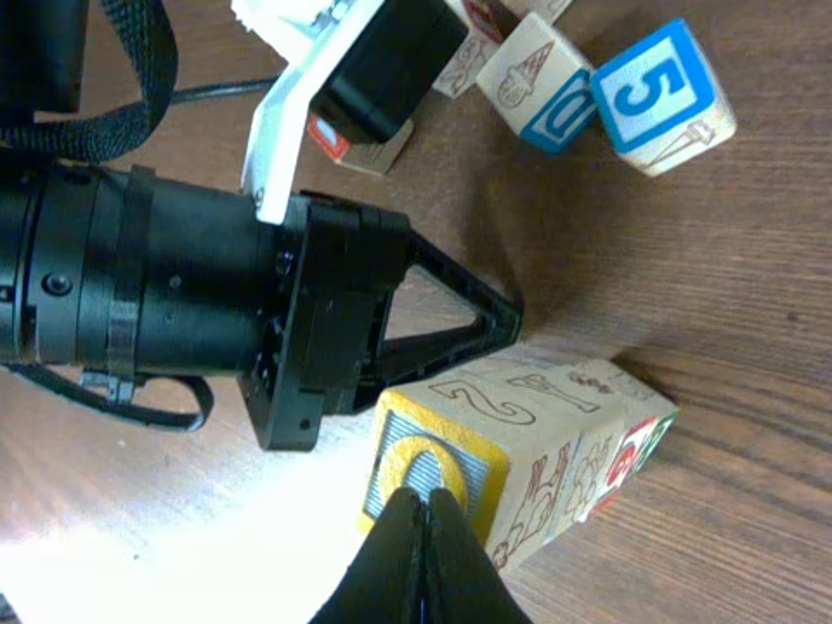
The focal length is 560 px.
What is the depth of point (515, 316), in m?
0.218
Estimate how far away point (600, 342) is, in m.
0.205
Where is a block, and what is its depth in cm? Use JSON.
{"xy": [664, 106], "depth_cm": 16.4}
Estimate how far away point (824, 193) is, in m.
0.164
